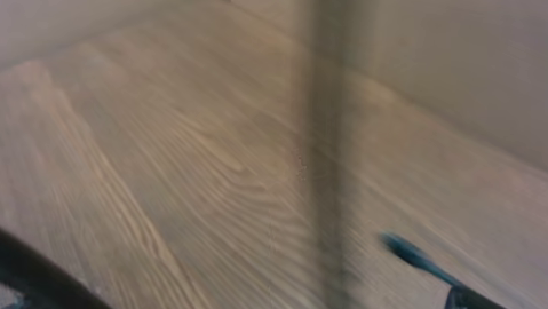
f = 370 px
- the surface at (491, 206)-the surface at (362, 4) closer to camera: The surface at (491, 206).
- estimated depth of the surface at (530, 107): 0.41 m.
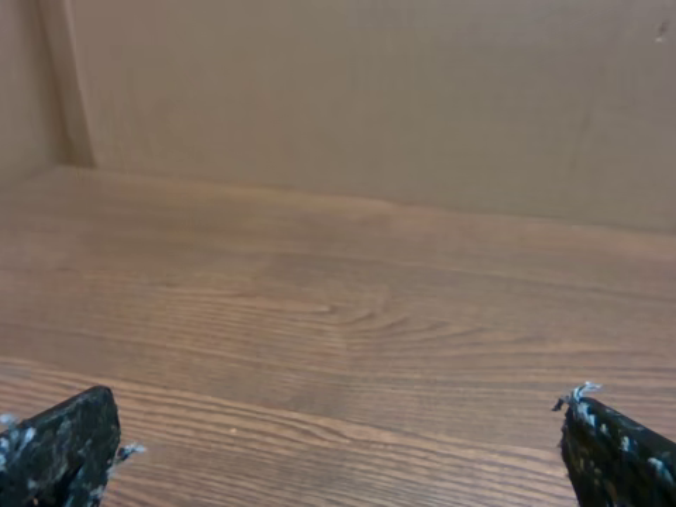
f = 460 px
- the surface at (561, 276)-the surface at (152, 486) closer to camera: The surface at (152, 486).
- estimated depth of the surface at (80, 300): 0.41 m.
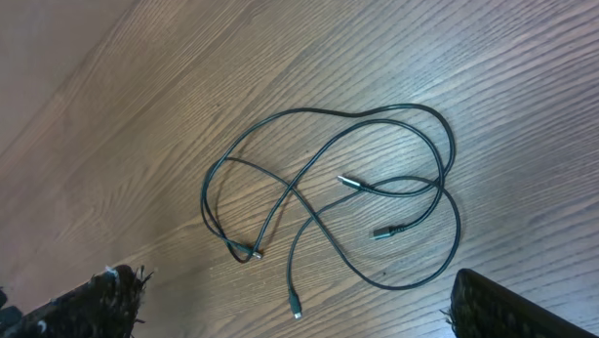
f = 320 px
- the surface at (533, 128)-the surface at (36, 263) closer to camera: The surface at (533, 128).
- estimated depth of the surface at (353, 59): 0.37 m.
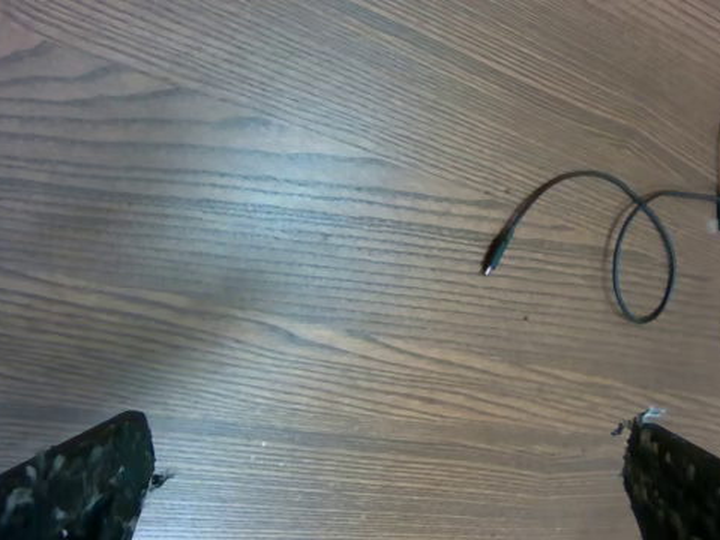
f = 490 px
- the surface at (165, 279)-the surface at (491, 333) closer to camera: The surface at (165, 279).
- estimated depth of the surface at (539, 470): 0.41 m.
